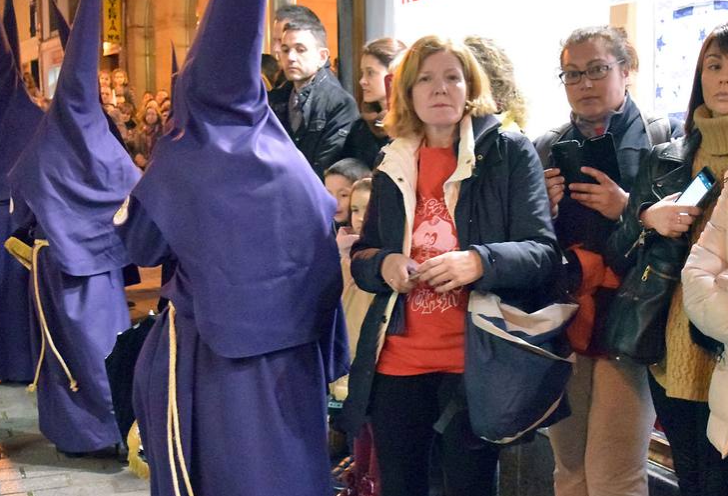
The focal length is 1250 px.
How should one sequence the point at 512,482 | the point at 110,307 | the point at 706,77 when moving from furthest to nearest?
the point at 110,307 > the point at 512,482 > the point at 706,77

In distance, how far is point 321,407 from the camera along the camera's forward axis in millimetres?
3907

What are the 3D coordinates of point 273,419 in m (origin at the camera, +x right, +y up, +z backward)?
(-0.27, -0.52, -3.78)

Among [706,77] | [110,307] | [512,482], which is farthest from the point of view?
[110,307]

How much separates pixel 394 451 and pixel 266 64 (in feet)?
12.2

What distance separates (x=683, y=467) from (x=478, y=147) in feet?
3.72

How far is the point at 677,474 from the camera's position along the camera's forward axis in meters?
3.68

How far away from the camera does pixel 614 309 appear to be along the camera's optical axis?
3.62 m

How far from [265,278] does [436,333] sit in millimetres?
534

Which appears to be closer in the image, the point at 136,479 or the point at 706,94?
the point at 706,94

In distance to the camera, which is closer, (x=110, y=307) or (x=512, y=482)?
(x=512, y=482)

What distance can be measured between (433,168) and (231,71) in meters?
0.69

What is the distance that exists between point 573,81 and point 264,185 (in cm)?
103

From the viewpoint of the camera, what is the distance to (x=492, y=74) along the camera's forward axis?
4.00 metres

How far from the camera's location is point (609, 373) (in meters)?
3.92

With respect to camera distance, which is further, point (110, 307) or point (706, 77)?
point (110, 307)

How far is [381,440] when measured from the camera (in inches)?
149

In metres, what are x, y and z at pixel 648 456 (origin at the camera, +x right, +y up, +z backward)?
(1.05, -0.77, -4.52)

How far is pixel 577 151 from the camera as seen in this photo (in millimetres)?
3981

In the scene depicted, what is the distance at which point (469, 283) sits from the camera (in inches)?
142

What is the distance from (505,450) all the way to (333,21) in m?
8.93

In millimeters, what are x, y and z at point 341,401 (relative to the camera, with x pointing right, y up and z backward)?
(-95, -640, -5200)

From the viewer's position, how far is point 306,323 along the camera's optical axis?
3.78 meters
